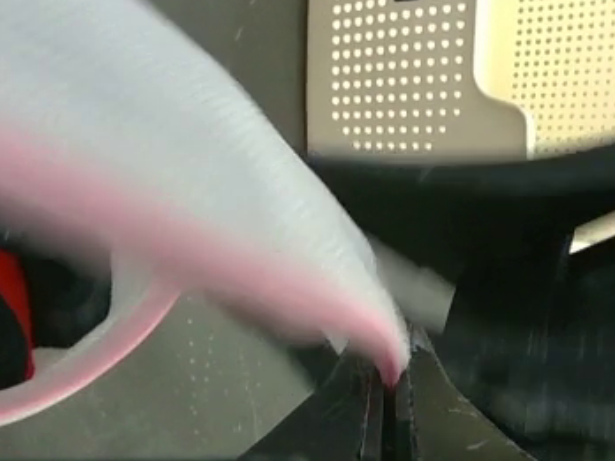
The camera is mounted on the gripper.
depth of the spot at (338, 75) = 0.48 metres
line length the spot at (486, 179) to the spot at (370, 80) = 0.28 metres
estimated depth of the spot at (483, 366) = 0.17 metres
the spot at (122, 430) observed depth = 0.44 metres
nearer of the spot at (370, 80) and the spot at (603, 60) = the spot at (370, 80)
